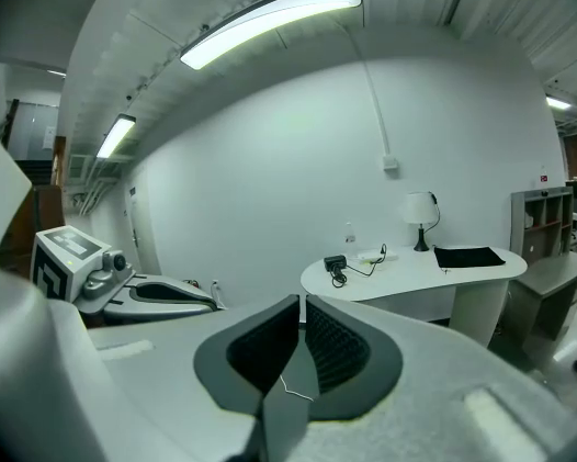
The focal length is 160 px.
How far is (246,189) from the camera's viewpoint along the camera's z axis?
1.364 meters

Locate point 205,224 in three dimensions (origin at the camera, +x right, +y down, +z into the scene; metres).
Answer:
(-0.855, -0.059, 1.644)

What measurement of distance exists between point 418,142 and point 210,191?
5.842ft

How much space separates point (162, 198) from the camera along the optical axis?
6.299 feet

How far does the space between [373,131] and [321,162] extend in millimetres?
418

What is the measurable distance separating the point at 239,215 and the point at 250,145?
0.608 meters

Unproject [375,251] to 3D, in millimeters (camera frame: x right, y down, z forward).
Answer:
(561, 143, 990)

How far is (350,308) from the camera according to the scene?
0.289 ft

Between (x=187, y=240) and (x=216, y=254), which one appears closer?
(x=216, y=254)

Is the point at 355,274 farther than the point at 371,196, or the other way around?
the point at 371,196

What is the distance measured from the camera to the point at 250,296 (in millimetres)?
1586

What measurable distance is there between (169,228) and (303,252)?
181.2cm

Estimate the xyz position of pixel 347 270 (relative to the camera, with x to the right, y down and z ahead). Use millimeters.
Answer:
(309, 214, 844)

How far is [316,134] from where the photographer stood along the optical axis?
105.3 cm

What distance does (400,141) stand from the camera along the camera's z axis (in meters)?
0.844

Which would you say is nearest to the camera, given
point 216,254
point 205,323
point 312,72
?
point 205,323

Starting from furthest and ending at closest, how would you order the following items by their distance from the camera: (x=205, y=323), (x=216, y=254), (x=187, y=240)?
(x=187, y=240) → (x=216, y=254) → (x=205, y=323)

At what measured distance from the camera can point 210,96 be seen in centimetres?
135.7

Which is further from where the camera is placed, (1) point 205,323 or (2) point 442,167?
(2) point 442,167

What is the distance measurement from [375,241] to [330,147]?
72.5cm

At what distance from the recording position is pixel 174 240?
1947 millimetres

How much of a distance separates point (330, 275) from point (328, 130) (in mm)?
958

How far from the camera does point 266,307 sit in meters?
0.097
